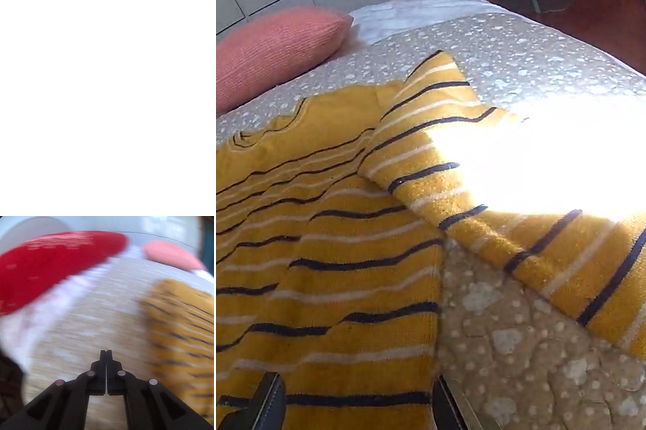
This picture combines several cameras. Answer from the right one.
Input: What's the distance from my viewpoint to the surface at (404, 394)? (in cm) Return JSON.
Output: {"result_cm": 13.3}
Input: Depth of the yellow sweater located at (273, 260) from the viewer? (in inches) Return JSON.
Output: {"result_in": 8.6}
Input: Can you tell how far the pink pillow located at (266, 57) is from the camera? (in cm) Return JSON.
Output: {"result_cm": 59.1}
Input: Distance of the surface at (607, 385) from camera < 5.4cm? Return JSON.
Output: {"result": false}
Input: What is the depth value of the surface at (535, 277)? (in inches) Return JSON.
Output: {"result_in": 6.4}
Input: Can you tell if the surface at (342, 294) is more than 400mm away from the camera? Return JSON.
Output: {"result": false}
